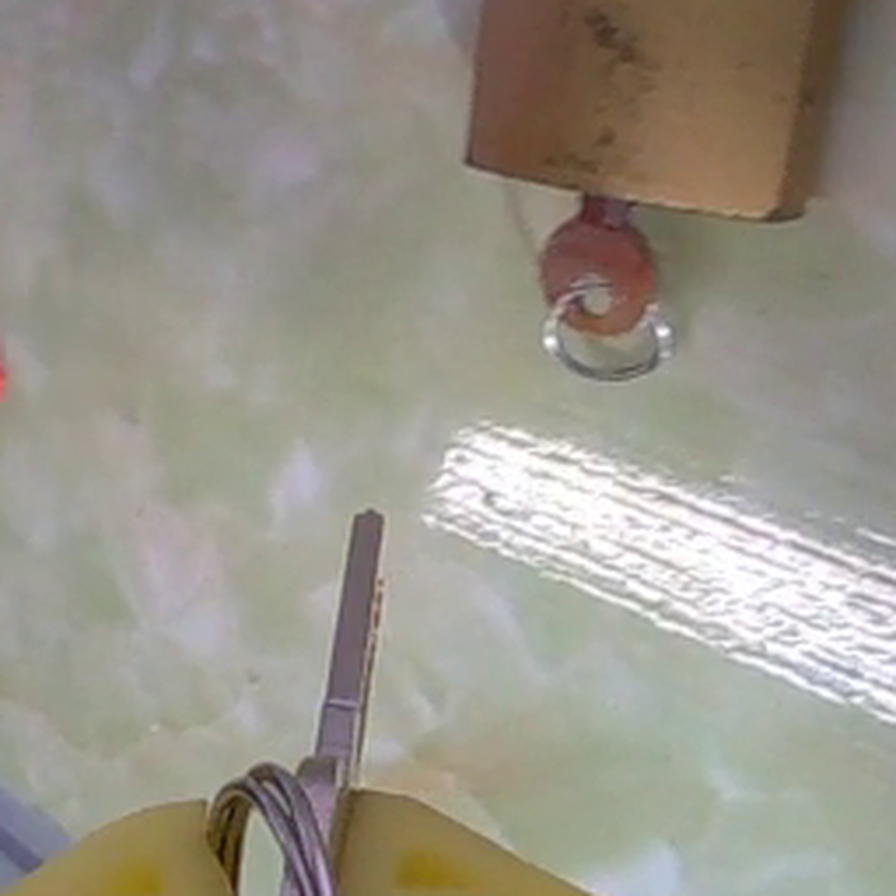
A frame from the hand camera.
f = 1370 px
(1) In a selfie-style mirrored version of this photo, is the brass padlock on the left side?
Solution: yes
(2) If the items were numbered upward starting from the bottom of the picture, which of the small reddish-headed key at pixel <603, 278> or the brass padlock gets the smaller number?
Solution: the small reddish-headed key
(3) Plotting raw top-origin pixel (x, y) centers on a standard y-up chart, which point sits nearer the chart's top, the small reddish-headed key at pixel <603, 278> or the brass padlock?
Solution: the small reddish-headed key
